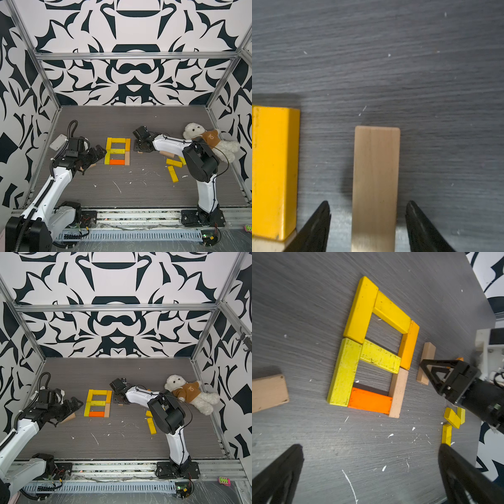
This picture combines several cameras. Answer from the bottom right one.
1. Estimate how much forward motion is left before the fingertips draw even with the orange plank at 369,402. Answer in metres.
0.122
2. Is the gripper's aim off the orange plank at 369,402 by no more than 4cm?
No.
